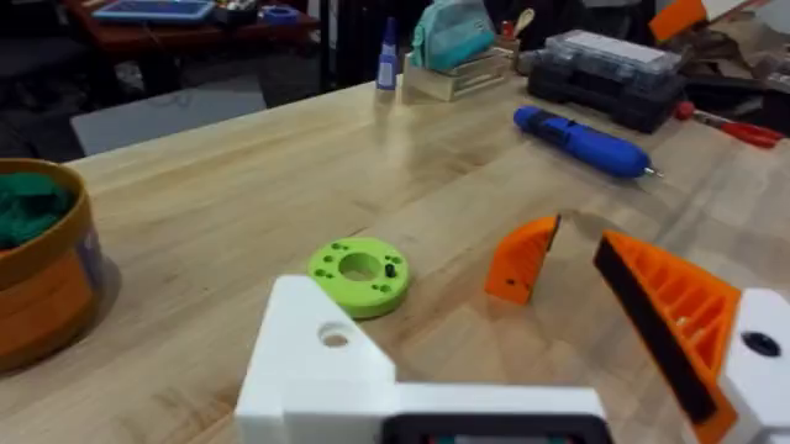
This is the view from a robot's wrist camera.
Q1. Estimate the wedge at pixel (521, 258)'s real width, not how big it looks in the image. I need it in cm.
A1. 3.9

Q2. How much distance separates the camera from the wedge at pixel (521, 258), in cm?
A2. 38.0

